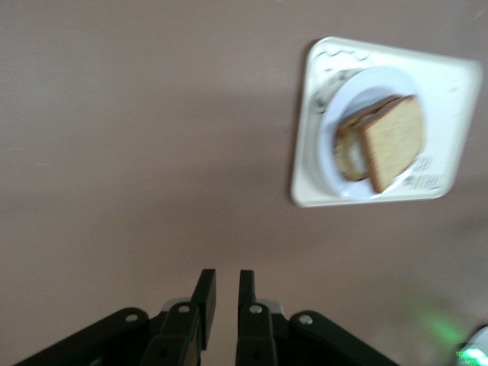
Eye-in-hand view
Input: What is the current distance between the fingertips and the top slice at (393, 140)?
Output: Something like 41.8 cm.
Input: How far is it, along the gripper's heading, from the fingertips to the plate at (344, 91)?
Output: Estimated 33.4 cm.
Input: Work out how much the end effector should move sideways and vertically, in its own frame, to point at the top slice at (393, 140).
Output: It's 24.6 cm to the right and 10.8 cm up.
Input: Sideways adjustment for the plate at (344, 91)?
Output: Probably 16.9 cm to the right.
